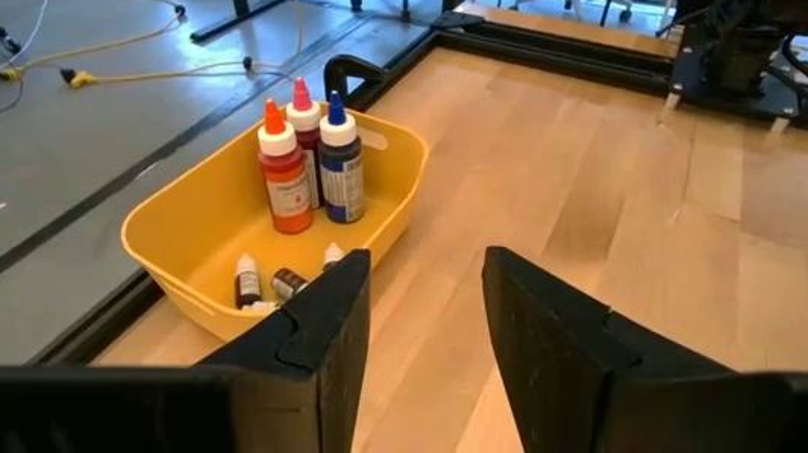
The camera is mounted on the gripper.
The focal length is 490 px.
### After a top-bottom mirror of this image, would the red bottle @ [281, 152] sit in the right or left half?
Left.

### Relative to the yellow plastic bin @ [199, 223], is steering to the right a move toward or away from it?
Away from.

